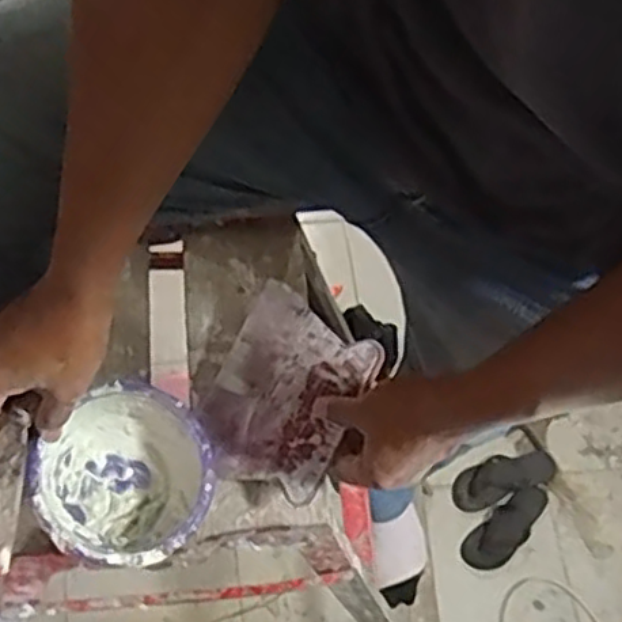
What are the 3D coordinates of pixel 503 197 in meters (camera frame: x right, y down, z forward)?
(0.104, -0.060, 0.473)

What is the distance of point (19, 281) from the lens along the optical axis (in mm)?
544

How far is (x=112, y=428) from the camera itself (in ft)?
2.101

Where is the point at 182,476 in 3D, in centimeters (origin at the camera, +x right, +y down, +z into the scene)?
(-9.8, 12.6, 63.7)

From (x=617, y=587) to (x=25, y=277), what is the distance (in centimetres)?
189.9

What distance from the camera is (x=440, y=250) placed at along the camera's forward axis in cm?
54.4

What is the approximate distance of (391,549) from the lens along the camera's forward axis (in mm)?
1200

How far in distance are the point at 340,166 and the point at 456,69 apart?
115 millimetres

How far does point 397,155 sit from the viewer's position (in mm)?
491

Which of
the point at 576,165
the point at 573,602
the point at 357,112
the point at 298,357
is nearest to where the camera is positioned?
the point at 576,165

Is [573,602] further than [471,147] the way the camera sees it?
Yes

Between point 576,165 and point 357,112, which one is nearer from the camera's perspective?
point 576,165

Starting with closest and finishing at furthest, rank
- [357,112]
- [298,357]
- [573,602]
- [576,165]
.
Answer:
[576,165] < [357,112] < [298,357] < [573,602]

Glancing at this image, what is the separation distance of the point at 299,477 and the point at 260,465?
0.035 meters

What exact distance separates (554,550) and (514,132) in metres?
1.846

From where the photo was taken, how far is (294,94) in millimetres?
491

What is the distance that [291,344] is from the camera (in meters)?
0.682

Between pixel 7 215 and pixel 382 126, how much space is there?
8.84 inches

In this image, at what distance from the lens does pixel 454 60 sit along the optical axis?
416mm

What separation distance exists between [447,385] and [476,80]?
206mm

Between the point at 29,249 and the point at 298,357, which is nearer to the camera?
the point at 29,249

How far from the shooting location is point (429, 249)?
548mm

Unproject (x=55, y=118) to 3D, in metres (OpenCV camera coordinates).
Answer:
(-0.142, -0.105, 0.482)
